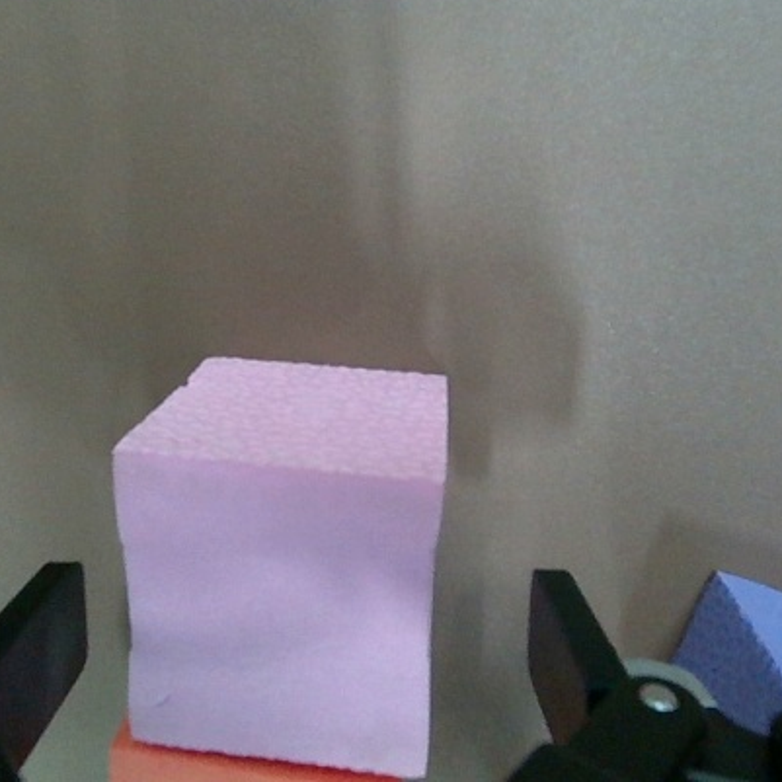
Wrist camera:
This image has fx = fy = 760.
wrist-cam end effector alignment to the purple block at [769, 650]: Right by 99 mm, down by 8 mm.
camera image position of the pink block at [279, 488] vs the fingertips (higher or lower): Higher.
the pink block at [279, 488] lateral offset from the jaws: Left by 3 mm.
